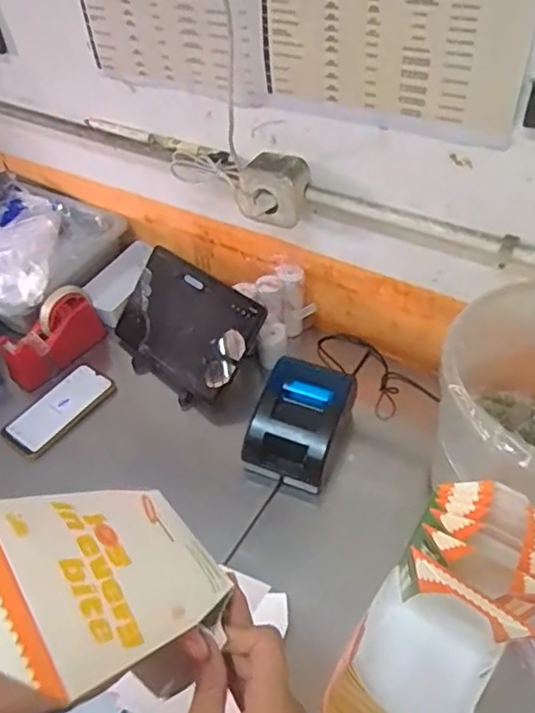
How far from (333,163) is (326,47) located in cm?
14.1

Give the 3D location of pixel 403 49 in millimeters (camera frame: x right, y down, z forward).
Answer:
(137, -310, 622)

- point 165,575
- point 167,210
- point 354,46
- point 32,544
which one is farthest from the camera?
point 167,210

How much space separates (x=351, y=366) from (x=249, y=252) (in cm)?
24.3

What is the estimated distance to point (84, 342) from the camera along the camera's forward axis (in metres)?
0.992

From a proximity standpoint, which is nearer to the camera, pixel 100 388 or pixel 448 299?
pixel 448 299

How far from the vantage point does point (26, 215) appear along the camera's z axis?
3.494 ft

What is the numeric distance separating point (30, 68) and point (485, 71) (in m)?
0.757

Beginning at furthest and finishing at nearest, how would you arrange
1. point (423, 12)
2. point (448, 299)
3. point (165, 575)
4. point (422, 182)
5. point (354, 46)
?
1. point (448, 299)
2. point (422, 182)
3. point (354, 46)
4. point (423, 12)
5. point (165, 575)

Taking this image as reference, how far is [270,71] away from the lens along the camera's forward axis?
0.725 metres

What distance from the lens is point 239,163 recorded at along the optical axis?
2.749 ft

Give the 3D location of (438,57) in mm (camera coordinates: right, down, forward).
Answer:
(168, -295, 609)

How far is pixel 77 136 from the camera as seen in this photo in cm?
101.4

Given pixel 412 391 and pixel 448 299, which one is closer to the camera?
pixel 448 299

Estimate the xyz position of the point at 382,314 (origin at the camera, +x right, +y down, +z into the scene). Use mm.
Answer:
(166, -60, 875)

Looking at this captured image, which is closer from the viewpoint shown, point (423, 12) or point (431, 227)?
point (423, 12)

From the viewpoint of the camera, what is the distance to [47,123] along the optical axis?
103.1 centimetres

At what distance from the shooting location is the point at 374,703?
1.625 feet

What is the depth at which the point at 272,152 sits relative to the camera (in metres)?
0.803

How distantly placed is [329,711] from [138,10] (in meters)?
0.832

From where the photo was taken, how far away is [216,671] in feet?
1.194

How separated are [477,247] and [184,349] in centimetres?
42.8

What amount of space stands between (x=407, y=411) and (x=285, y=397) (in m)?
0.241
